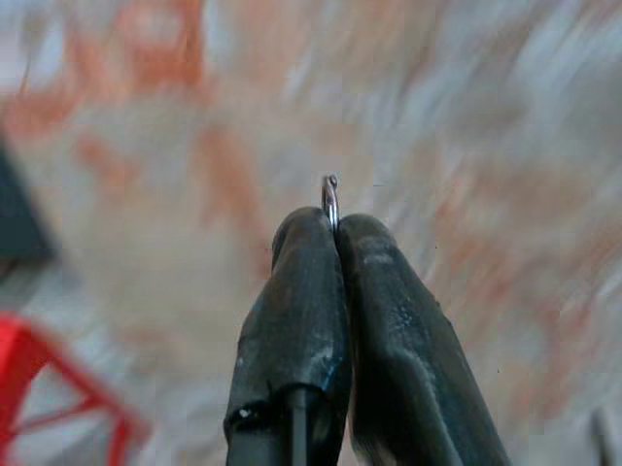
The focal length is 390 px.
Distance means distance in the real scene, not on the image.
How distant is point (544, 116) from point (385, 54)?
0.14 m

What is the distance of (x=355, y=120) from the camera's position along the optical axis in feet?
0.82

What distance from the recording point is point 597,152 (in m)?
0.31

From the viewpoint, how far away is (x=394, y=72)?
0.788ft

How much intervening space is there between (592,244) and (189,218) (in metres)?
0.37

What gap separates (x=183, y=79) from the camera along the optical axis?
21.4 cm

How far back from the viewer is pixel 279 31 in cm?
21.5

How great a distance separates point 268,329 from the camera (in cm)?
5.8

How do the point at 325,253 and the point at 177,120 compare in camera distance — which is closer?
the point at 325,253

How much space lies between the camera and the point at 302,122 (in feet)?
0.79

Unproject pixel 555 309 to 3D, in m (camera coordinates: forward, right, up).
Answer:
(0.404, 0.259, -0.084)

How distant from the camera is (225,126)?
23.2 cm

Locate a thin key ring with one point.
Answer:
(330, 199)

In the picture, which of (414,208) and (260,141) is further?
(414,208)

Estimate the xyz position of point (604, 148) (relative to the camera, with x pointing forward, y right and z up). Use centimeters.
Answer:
(31.2, 24.0, 6.5)

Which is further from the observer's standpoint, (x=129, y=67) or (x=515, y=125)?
(x=515, y=125)

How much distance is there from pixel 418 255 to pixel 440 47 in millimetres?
155

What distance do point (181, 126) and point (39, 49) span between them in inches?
2.91
